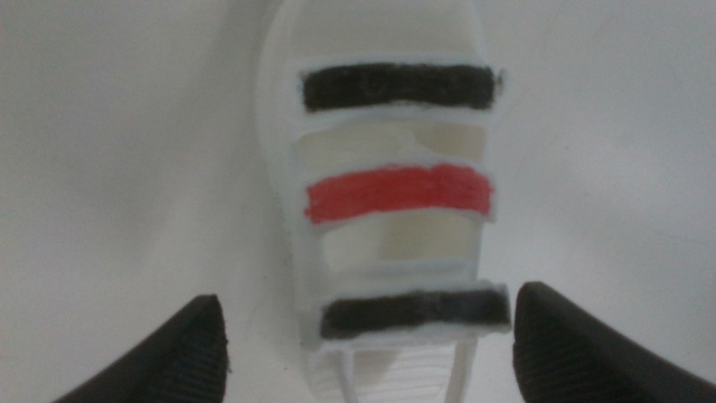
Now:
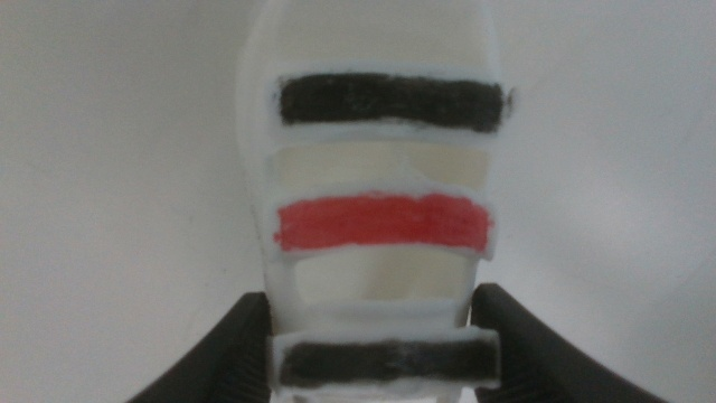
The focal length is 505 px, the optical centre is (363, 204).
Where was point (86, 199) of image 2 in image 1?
[126, 186]
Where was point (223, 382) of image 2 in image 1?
on the gripper
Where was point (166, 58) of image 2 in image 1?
[204, 14]
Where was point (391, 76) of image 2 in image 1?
moved
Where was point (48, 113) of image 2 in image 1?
[76, 90]
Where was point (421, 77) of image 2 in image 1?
moved
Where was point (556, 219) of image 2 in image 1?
[645, 164]
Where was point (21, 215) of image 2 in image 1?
[54, 210]
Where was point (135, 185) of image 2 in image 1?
[179, 165]
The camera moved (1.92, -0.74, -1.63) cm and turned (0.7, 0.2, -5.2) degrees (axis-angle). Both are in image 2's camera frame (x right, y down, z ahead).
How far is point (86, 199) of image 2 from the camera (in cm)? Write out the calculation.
In image 1: (126, 186)
Lens distortion: small
With the camera's turn undone = (126, 186) rotated by (-0.7, -0.2, 5.2) degrees = (126, 171)
Disparity in x = 126 - 86 = 40 px
Pixels from centre = 126 - 363 = -237 px
Depth = (focal length * move right - pixels from centre * move ahead) / disparity = (505 * 1.92 - (-237) * (-1.63)) / 40 = (969.6 - 386.31) / 40 = 583.29 / 40 = 14.6 cm
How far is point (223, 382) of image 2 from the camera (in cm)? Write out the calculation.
In image 1: it moves with the camera, so can't triangulate
Depth ~ 8.4 cm
